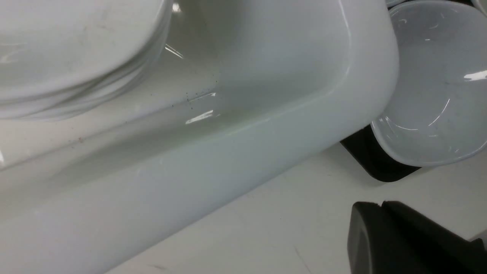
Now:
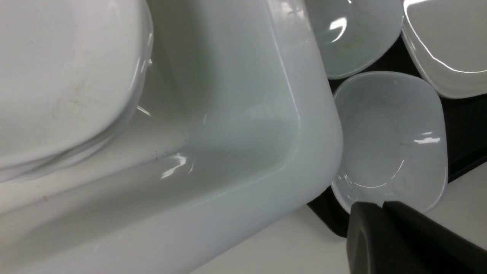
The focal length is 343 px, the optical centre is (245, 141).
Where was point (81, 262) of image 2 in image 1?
[123, 187]
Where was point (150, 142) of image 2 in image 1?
[180, 84]
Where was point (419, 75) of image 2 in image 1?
[470, 3]
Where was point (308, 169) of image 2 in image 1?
[359, 93]
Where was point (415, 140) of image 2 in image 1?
[465, 76]
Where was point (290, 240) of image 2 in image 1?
[325, 184]
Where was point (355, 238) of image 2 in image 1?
on the gripper
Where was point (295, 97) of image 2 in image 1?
[345, 10]
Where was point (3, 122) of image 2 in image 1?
[31, 49]
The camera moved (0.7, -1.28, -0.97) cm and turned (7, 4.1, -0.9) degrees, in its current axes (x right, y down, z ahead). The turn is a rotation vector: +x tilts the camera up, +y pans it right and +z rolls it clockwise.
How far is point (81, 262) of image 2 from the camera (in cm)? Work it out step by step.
Match in image 1: (123, 187)
Lens distortion: small
Without the rotation = (123, 187) rotated by (-7, -4.1, 0.9) degrees = (90, 230)
Parallax in y = 230 - 262 = -32 px
Pixels from centre = 230 - 141 = 89 px
Depth = (focal length · move down - pixels from centre · move ahead) / parallax = (343 · (-1.28) - 89 · (-0.97)) / (-32) = (-439.04 - (-86.33)) / (-32) = -352.71 / (-32) = 11.0 cm
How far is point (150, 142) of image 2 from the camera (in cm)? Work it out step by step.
Match in image 1: (180, 84)
Lens distortion: small
Without the rotation = (180, 84) rotated by (-7, -4.1, 0.9) degrees = (156, 125)
Parallax in y = 125 - 142 = -17 px
Pixels from centre = 125 - 141 = -16 px
Depth = (focal length · move down - pixels from centre · move ahead) / parallax = (343 · (-1.28) - (-16) · (-0.97)) / (-17) = (-439.04 - 15.52) / (-17) = -454.56 / (-17) = 26.7 cm
